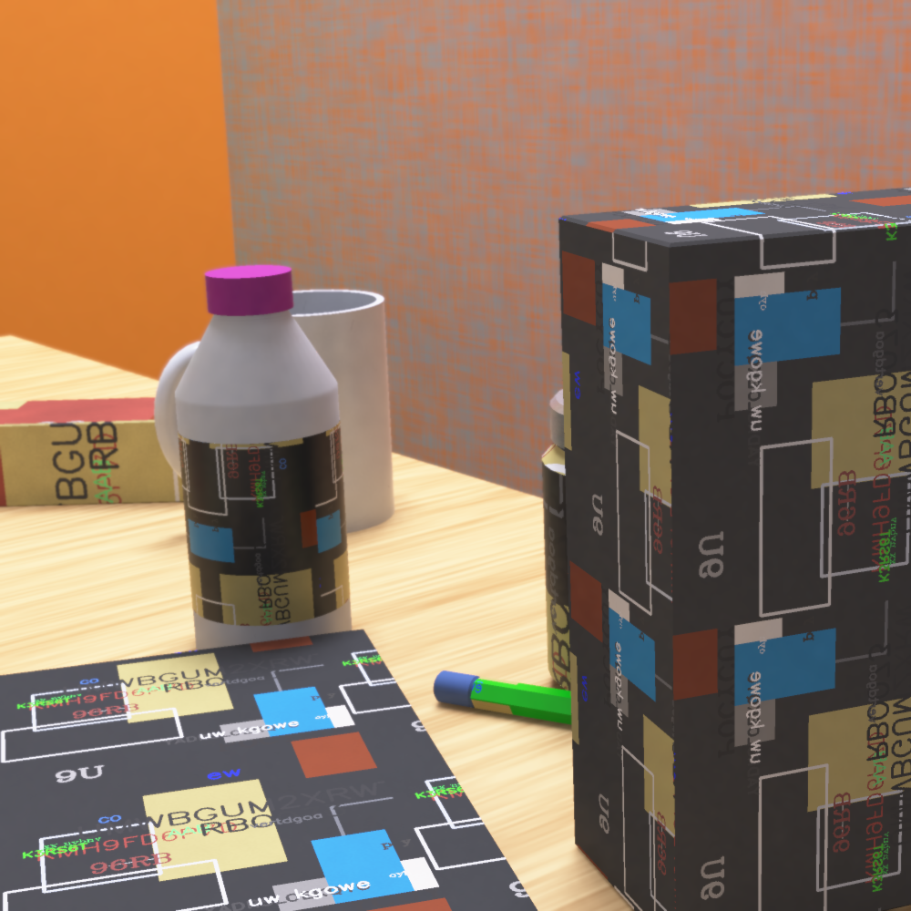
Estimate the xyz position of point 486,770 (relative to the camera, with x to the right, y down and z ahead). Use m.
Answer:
(0.009, 0.094, 0.515)

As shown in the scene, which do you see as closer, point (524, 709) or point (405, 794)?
point (405, 794)

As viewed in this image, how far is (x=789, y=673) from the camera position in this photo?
0.401 meters

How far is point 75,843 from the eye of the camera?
0.458m

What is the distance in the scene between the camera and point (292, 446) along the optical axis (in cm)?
58.9

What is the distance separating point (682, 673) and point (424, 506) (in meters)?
0.408

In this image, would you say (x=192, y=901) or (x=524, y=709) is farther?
(x=524, y=709)

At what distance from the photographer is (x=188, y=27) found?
2.944m

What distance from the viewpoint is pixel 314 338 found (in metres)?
0.732

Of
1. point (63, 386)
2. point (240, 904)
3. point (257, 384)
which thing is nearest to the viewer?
point (240, 904)

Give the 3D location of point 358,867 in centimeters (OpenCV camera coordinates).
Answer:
(-2.5, 10.5, 43.8)

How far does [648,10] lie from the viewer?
3.175ft

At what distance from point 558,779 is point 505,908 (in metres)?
0.095

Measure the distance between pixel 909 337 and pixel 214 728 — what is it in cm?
24.9

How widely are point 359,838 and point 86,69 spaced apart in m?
2.646

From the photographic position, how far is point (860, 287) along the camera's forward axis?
0.384 meters

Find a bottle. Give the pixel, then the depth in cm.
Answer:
(261,470), 58.8 cm

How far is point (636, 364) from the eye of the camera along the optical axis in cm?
39.0
